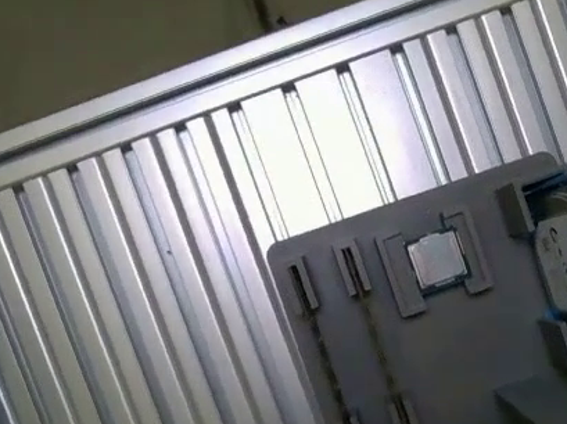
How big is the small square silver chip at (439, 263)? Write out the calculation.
Physical span ~ 3.4 cm
Edges: (429, 234), (446, 284)
Span in pixels = sqrt((446 - 429)**2 + (284 - 234)**2) = 53 px
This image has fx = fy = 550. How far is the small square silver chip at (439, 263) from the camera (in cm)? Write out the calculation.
Distance from the camera = focal length * physical span / span in pixels = 550 * 3.4 / 53 = 35.3 cm
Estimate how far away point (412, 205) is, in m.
0.369
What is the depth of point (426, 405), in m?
0.373
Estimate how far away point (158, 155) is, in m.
0.374
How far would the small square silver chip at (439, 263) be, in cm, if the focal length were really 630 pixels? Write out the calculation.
Distance from the camera = focal length * physical span / span in pixels = 630 * 3.4 / 53 = 40.4 cm
